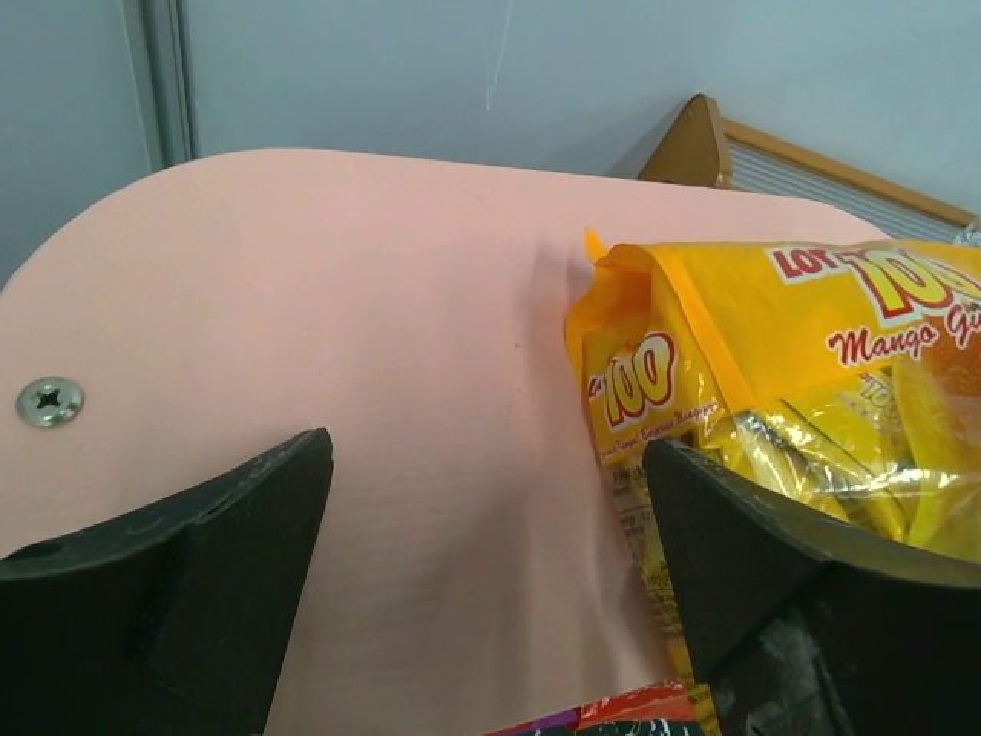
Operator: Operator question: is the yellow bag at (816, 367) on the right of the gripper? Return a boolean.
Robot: True
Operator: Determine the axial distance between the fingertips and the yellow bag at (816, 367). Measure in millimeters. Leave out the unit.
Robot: 9
